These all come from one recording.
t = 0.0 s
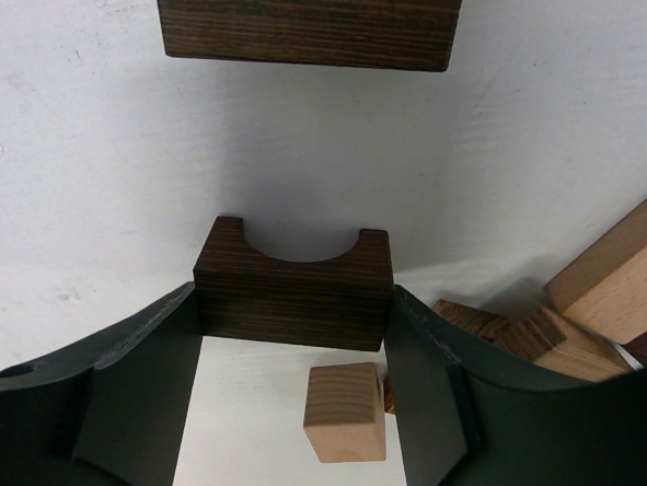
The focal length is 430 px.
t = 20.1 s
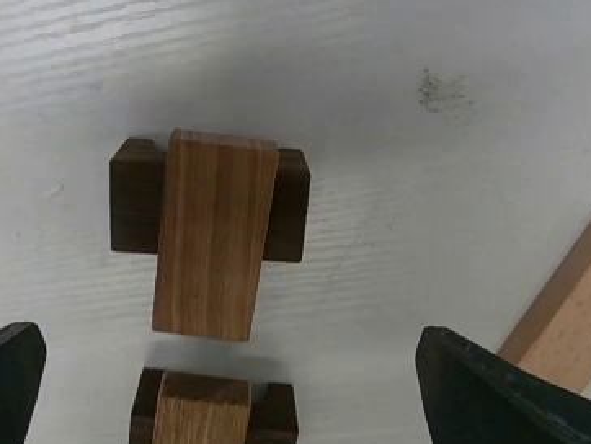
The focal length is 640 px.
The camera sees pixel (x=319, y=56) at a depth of 0.209 m.
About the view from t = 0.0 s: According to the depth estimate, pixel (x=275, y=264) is 0.131 m from the camera.
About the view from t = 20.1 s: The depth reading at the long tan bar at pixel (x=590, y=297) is 0.230 m.
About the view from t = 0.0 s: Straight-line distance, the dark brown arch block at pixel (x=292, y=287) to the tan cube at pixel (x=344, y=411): 0.075 m.
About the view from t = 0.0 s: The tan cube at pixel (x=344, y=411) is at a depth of 0.174 m.
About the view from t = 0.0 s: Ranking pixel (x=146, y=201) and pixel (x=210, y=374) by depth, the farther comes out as pixel (x=210, y=374).
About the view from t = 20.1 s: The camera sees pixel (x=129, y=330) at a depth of 0.237 m.
